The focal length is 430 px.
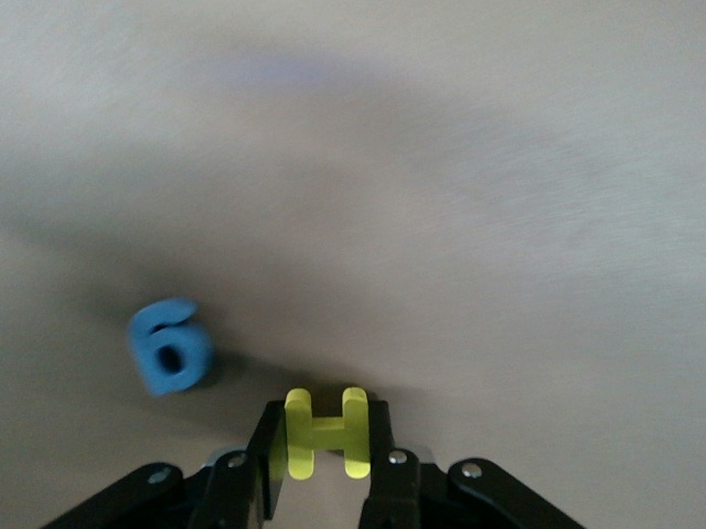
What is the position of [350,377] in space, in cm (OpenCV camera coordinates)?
(-0.2, 4.2, 16.0)

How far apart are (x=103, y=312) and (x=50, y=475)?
7.5cm

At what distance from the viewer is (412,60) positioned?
0.463 feet

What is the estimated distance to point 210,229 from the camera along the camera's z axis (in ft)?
0.499

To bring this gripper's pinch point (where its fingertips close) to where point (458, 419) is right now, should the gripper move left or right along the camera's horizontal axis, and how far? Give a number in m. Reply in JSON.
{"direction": "right", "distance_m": 0.050}

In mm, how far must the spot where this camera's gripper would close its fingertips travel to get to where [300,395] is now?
20

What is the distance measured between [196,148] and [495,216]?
0.106 m

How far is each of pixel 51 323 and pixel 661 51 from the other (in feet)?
0.768

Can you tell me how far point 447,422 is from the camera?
163mm

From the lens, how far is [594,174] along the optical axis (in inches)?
5.73

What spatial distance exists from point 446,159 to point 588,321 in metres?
0.079

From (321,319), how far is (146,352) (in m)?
0.063

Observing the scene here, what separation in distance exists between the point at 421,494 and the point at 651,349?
10.8 centimetres

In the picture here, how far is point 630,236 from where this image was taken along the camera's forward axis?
0.488 ft

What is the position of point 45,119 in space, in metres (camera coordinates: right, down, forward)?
(-0.107, -0.051, 0.146)

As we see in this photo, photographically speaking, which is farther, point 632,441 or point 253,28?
point 632,441

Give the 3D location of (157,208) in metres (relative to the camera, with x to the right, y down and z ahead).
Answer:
(-0.070, -0.020, 0.151)

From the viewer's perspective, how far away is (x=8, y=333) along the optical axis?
160mm

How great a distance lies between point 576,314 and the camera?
0.505 ft

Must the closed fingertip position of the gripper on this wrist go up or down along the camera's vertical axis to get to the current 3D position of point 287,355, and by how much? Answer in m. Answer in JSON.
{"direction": "up", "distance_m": 0.026}

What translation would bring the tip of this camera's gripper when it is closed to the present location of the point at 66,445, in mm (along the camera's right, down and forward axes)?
(-104, 12, 4)

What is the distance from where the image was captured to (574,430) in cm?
16.2

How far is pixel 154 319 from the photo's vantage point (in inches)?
5.83

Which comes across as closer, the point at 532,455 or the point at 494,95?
the point at 494,95
